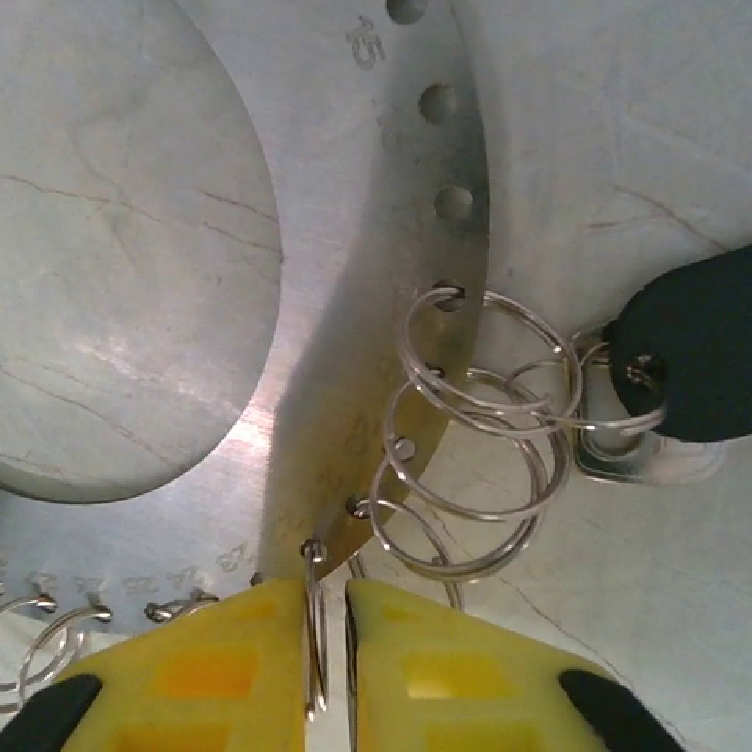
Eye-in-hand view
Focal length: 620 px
The gripper needs to line up with the dark-headed key at (741, 343); what side-to-side move does that take? Round it.
2 inches right
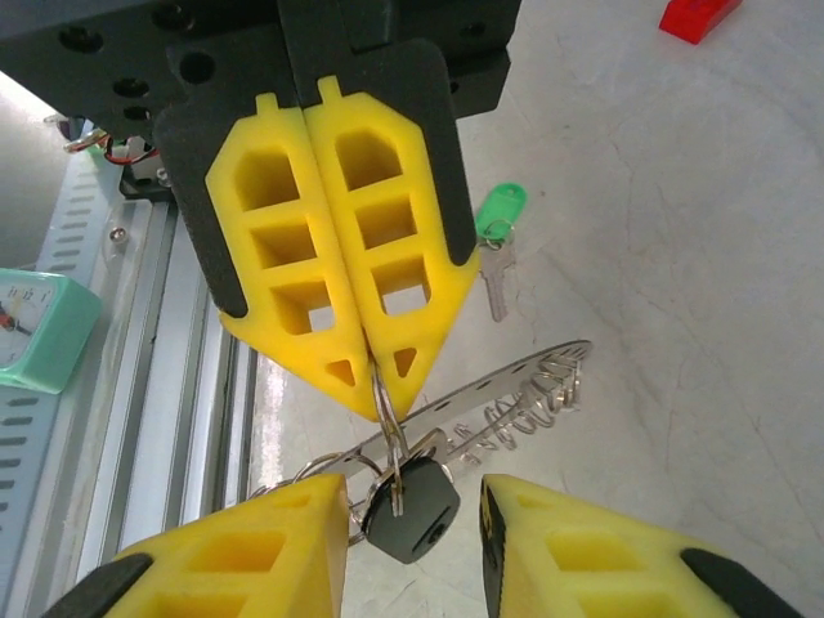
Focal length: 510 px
The gripper needs to line up with the green-headed key at (500, 216); what side-to-side move does that take? Round it.
2 inches right
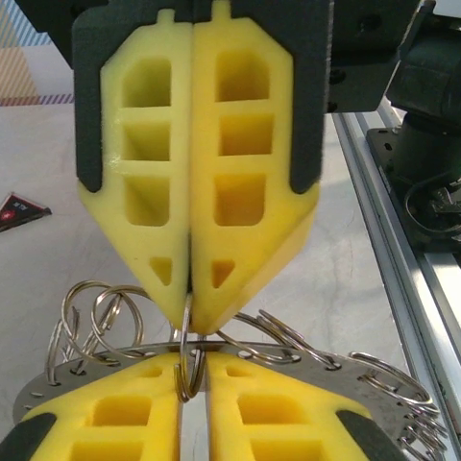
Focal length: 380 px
The gripper needs to line up with the red triangle at (13, 213); what side-to-side move does that take? Round it.
7 inches left
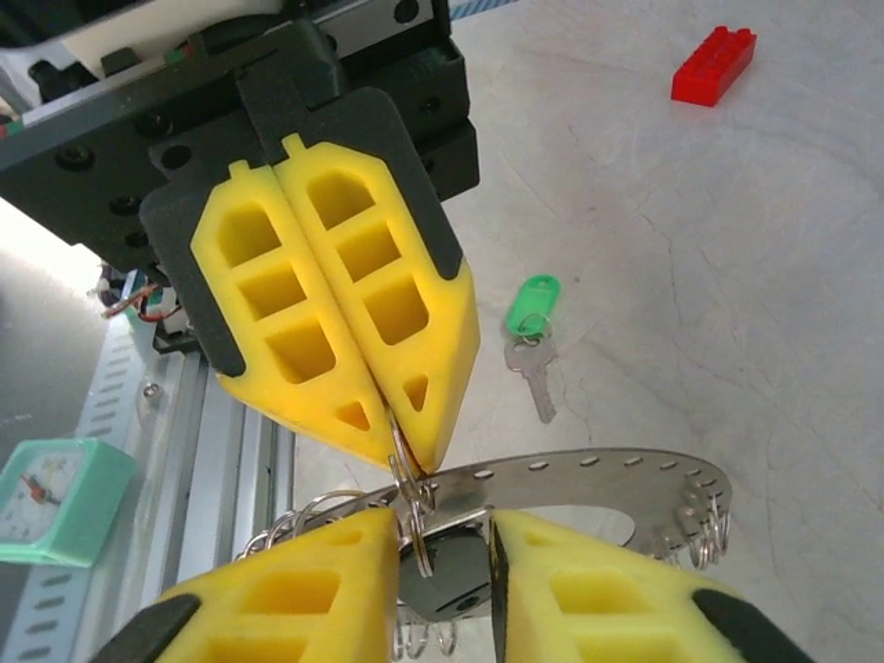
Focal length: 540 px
The gripper needs to line up with the red brick; what side-to-side move does that take? Round it.
8 inches right
